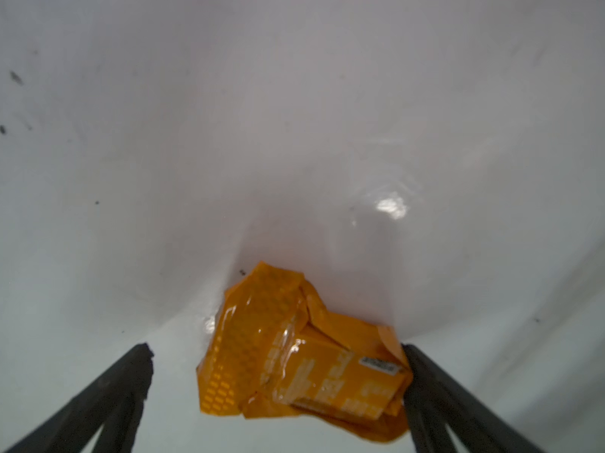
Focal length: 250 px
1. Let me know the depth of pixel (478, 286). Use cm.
10.4 centimeters
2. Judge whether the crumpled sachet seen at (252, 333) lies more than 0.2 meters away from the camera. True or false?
false
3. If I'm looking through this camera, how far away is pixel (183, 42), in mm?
68 millimeters
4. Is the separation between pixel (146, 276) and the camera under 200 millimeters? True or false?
true
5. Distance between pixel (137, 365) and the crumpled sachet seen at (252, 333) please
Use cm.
4.0 centimeters
